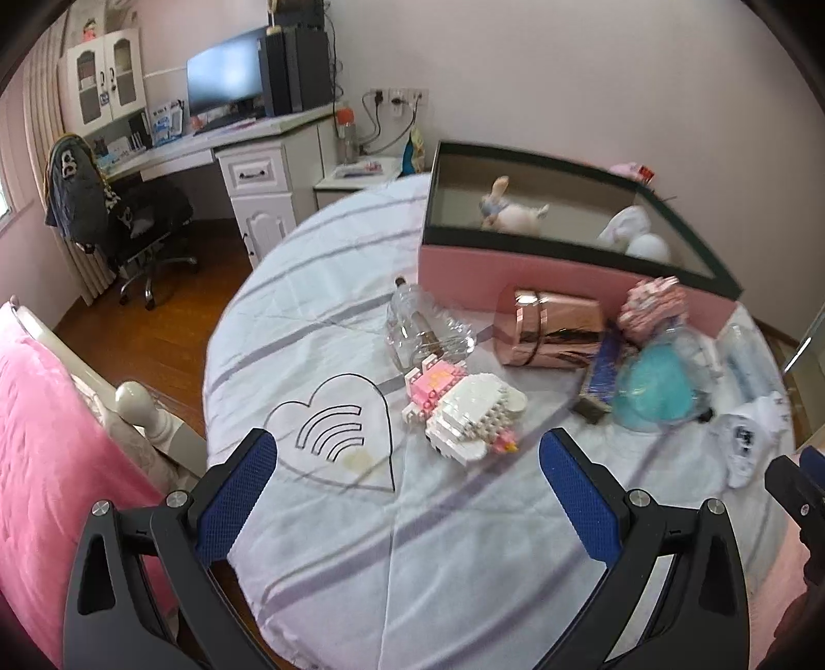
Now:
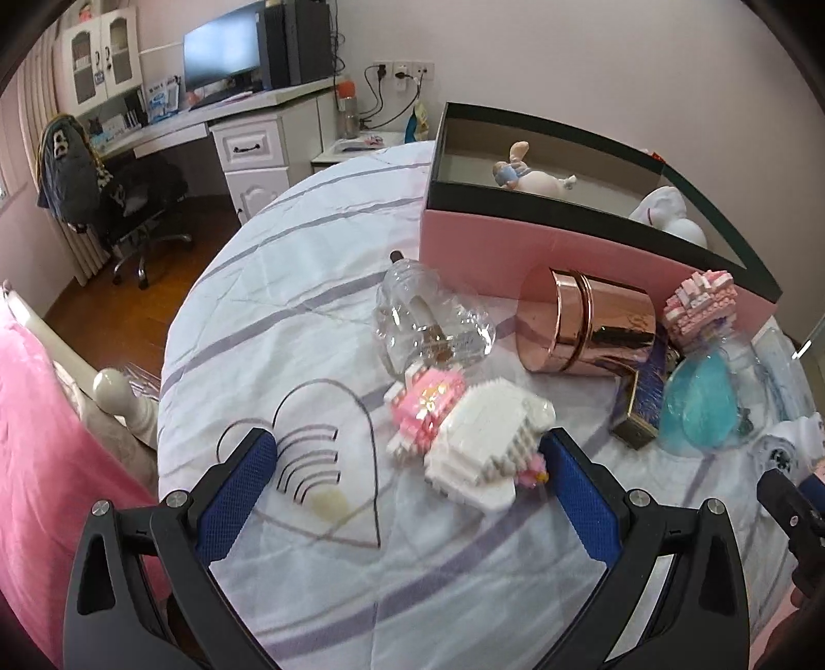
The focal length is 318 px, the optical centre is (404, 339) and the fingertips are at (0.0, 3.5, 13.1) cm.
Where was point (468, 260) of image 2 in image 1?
[456, 283]
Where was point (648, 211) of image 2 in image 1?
[614, 230]
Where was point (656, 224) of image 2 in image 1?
[621, 242]
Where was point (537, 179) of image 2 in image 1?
[514, 212]
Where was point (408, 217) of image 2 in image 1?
[408, 248]
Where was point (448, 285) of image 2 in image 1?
[441, 303]
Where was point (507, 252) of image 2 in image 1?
[485, 276]
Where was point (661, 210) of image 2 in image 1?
[627, 228]
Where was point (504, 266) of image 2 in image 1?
[483, 287]
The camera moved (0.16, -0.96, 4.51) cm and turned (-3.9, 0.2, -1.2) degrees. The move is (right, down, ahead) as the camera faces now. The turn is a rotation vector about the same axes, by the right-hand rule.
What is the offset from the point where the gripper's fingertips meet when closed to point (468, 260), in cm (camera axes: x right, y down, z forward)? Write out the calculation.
Match in image 1: (456, 283)
Lens distortion: too large to triangulate
Depth by eye ≈ 14.6 cm
Right of the camera ≈ 3.1 cm
Down from the camera ≈ -3.8 cm
Offset = (right, down, depth) − fingertips = (3.1, -3.8, 14.6) − (0.0, 3.5, 13.1) = (3.1, -7.3, 1.5) cm
Is that point where the fingertips would close? no
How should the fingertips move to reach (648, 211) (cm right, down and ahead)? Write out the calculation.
Match in image 1: (614, 230)
Lens distortion: too large to triangulate
Depth by eye ≈ 17.8 cm
Right of the camera ≈ 19.0 cm
Down from the camera ≈ -10.0 cm
Offset = (right, down, depth) − fingertips = (19.0, -10.0, 17.8) − (0.0, 3.5, 13.1) = (19.0, -13.5, 4.7) cm
Is that point where the fingertips would close? no
